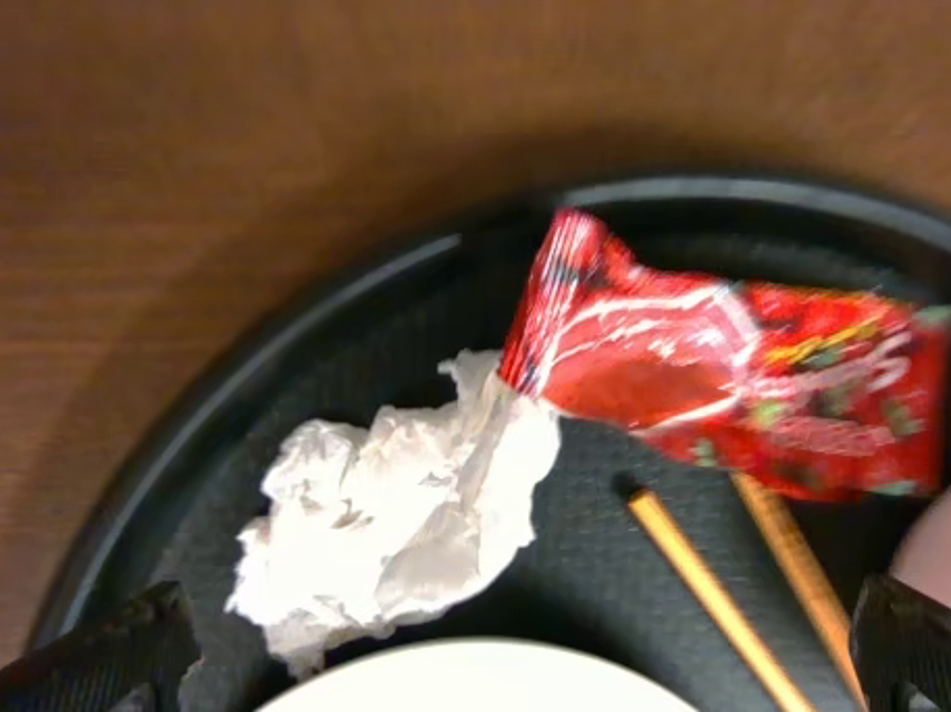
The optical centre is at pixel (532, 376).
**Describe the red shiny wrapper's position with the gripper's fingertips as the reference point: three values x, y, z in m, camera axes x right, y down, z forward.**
(0.066, -0.032, 0.087)

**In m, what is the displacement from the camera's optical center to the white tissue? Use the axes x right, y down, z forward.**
(-0.036, 0.040, 0.173)

